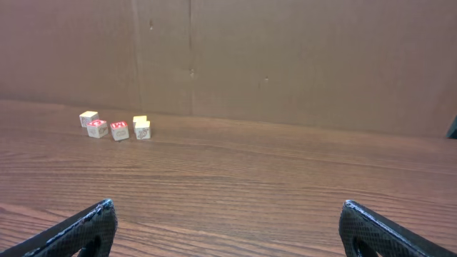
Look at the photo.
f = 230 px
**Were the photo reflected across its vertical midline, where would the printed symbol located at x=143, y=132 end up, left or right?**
Right.

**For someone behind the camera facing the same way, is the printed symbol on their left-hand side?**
Yes.

